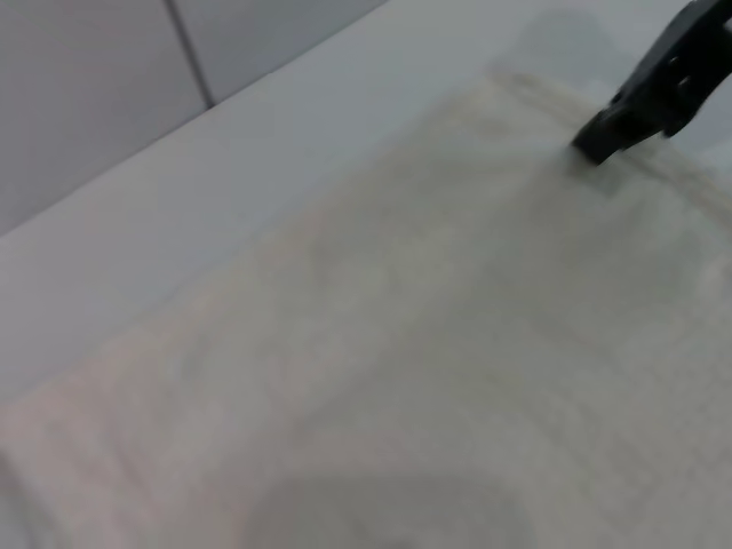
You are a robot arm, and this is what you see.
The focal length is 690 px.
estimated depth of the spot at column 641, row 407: 297 mm
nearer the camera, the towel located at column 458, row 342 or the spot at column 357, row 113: the towel located at column 458, row 342
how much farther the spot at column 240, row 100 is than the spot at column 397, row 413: 139 mm
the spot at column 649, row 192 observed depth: 363 mm
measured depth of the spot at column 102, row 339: 354 mm
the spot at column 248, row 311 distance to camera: 351 mm
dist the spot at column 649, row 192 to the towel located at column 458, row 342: 133 mm
